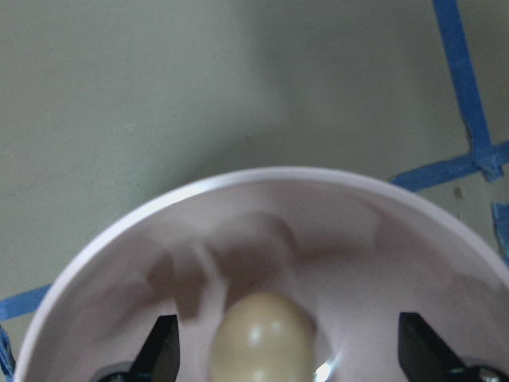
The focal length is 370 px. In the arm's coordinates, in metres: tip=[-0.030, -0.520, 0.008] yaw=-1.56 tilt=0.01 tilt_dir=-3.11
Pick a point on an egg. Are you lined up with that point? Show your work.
Egg: pixel (262, 339)
Spot straight below the gripper: (285, 324)
Error right in the picture ≈ -0.010 m
Error up in the picture ≈ 0.003 m
Picture right, in the arm's axes = (cos(yaw), sin(yaw)) = (cos(-1.56), sin(-1.56)) = (0.011, -1.000)
Picture up, in the arm's axes = (-sin(yaw), cos(yaw)) = (1.000, 0.011)
Move = error right × picture right + error up × picture up = -0.010 × (0.011, -1.000) + 0.003 × (1.000, 0.011) = (0.003, 0.010) m
Goal = tip + move = (-0.030, -0.520) + (0.003, 0.010) = (-0.027, -0.510) m
Length of the move = √(0.003² + 0.010²) = 0.010 m
Lined up (within 0.02 m)? 0.010 < 0.02, so yes
